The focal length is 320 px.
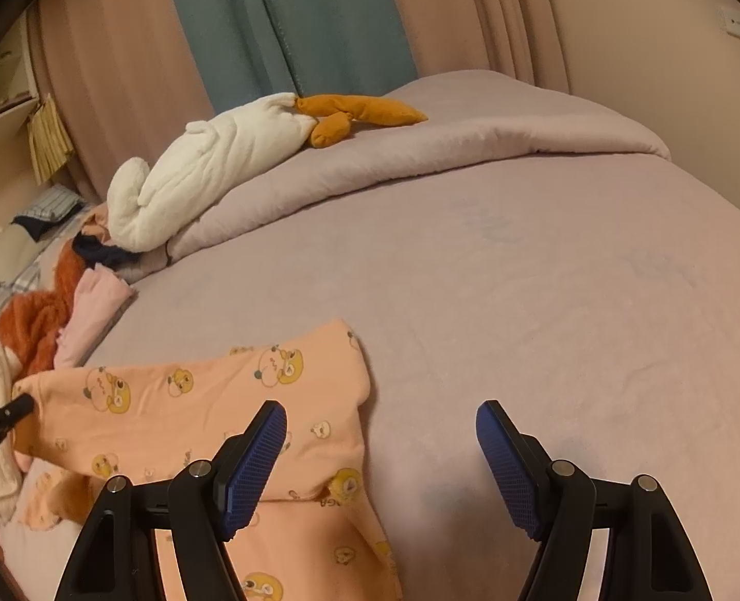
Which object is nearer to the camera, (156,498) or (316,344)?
(156,498)

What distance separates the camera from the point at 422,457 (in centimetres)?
17.6

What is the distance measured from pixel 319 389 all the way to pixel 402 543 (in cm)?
12.0

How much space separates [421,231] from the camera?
363mm

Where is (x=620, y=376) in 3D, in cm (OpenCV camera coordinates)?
(16.9, 4.8, 16.3)

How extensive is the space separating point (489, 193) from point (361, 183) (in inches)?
8.03

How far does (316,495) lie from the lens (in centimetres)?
16.5

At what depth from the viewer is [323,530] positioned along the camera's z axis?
0.487 ft

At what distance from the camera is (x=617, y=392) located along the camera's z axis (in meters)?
0.156

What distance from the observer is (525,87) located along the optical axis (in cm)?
66.0

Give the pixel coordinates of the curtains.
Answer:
[292, 36]

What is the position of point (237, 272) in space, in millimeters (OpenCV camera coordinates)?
(-194, -43, 439)

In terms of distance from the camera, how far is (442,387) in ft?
0.682

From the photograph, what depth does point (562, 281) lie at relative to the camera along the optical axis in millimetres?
242

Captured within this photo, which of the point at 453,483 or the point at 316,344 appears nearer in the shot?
the point at 453,483

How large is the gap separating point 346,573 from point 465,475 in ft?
0.296

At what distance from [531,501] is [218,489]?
0.263 ft

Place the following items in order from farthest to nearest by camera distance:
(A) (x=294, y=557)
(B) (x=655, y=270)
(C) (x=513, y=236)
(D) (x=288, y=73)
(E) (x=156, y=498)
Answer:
(D) (x=288, y=73), (C) (x=513, y=236), (B) (x=655, y=270), (A) (x=294, y=557), (E) (x=156, y=498)
